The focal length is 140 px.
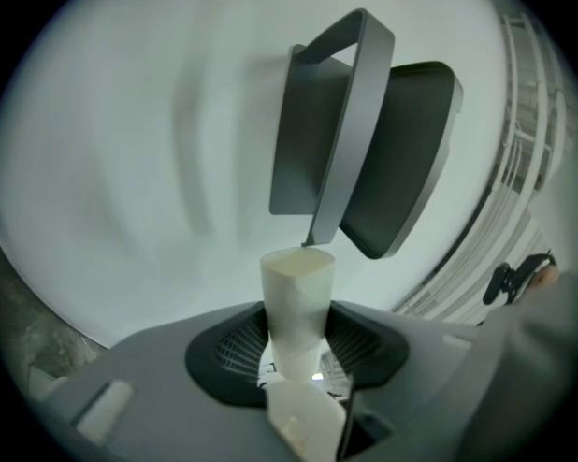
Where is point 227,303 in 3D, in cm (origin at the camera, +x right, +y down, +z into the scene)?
(-10.9, 12.8, 22.4)

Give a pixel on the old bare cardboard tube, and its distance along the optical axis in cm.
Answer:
(298, 306), 8.1 cm

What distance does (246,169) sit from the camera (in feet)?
0.386

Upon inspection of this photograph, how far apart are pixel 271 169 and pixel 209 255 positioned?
126 millimetres

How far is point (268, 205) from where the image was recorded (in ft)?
0.466

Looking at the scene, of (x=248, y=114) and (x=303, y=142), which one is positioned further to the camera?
(x=303, y=142)

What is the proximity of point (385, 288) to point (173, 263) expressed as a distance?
47.6 centimetres

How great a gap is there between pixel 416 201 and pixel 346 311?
86 millimetres

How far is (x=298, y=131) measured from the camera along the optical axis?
0.112 meters

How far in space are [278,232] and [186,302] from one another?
206 mm

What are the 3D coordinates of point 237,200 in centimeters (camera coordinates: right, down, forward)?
(-5.0, -2.9, 13.0)

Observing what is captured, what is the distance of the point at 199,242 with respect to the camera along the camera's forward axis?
147 millimetres

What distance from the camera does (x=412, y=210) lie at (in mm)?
74

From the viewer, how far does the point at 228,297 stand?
216mm

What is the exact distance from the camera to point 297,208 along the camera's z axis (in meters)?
0.154

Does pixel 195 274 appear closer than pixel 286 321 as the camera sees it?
No

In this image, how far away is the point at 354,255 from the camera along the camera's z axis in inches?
8.13

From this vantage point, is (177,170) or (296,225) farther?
(296,225)
